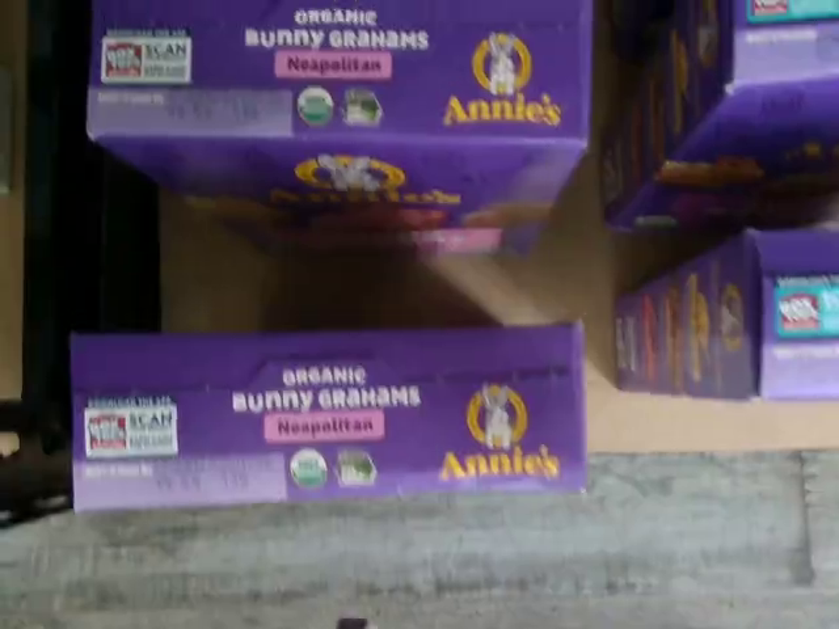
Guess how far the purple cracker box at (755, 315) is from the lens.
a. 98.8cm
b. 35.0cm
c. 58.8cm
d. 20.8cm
d
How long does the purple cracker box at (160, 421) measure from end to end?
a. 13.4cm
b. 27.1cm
a
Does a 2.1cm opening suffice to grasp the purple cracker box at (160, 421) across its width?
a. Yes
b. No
b
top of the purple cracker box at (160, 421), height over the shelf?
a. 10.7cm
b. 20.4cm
b
